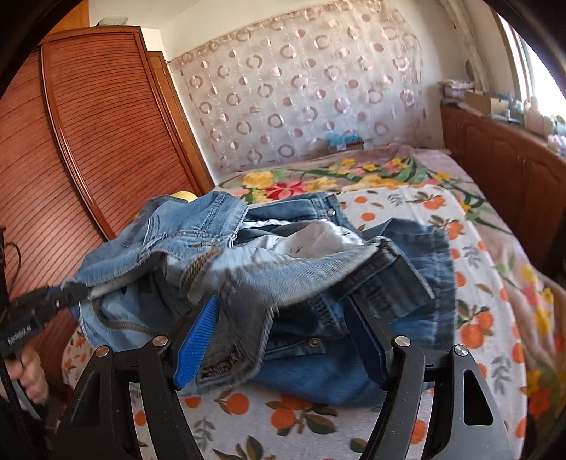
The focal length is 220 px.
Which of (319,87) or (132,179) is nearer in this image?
(132,179)

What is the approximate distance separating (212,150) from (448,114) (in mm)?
2288

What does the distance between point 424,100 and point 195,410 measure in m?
2.201

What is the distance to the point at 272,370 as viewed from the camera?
6.47 inches

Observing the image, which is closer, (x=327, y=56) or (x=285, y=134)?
(x=327, y=56)

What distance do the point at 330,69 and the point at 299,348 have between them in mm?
1949

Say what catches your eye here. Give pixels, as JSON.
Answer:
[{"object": "orange-print sheet", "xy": [417, 219]}, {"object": "slatted wooden wardrobe", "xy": [92, 142]}]

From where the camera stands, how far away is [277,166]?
203.1cm

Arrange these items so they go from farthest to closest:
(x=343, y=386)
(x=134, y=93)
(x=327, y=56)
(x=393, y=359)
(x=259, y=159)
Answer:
(x=259, y=159), (x=327, y=56), (x=134, y=93), (x=343, y=386), (x=393, y=359)

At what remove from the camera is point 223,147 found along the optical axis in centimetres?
199.9

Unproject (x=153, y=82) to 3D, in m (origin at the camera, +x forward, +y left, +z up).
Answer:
(0.856, 0.755, 0.928)

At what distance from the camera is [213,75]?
1.510 m

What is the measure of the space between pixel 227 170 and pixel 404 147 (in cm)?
172.0

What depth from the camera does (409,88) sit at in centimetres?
124.8

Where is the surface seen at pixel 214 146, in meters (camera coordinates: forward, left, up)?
(2.006, 0.690, 0.959)

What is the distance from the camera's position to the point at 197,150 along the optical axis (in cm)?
200.8

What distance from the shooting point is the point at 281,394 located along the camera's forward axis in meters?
0.159

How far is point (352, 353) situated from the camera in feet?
0.514
